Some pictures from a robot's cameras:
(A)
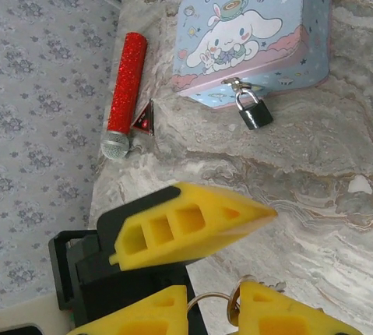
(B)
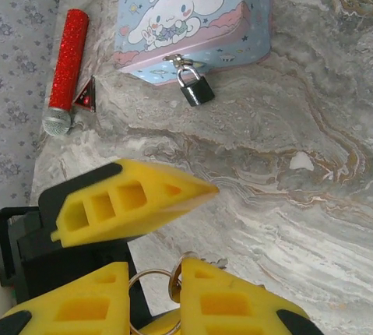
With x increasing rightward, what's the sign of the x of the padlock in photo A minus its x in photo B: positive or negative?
positive
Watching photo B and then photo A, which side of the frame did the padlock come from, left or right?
left
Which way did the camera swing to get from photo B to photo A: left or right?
left
